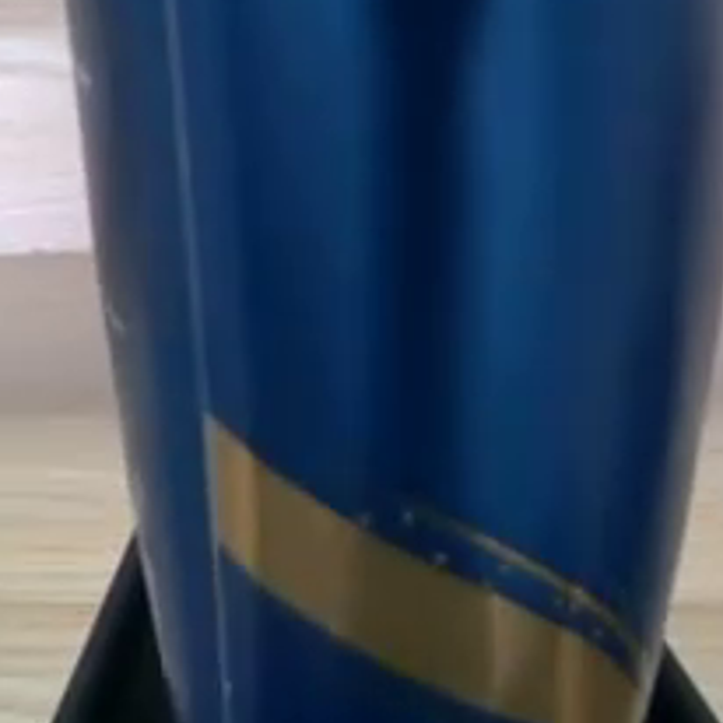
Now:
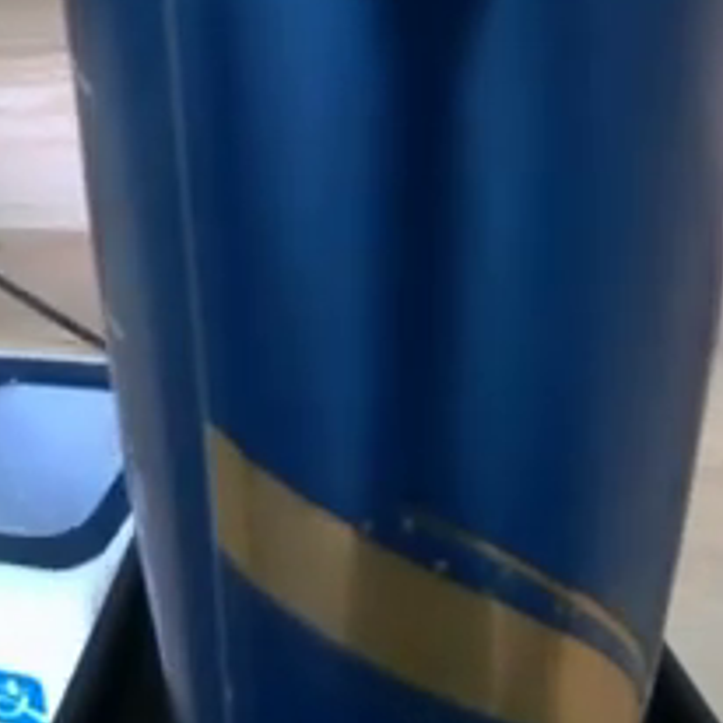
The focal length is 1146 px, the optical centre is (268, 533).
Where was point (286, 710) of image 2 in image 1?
on the gripper
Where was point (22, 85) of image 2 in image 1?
out of view
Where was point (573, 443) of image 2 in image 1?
on the gripper
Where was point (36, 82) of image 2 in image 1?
out of view
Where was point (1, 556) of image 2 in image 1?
out of view
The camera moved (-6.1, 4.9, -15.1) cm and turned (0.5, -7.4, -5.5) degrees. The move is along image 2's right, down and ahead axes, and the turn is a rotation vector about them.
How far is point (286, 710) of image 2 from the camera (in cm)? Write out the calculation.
Match in image 1: it moves with the camera, so can't triangulate
Depth by eye ≈ 5.9 cm
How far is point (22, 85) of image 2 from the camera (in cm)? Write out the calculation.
Match in image 1: out of view, so can't triangulate
Depth by eye ≈ 63.0 cm
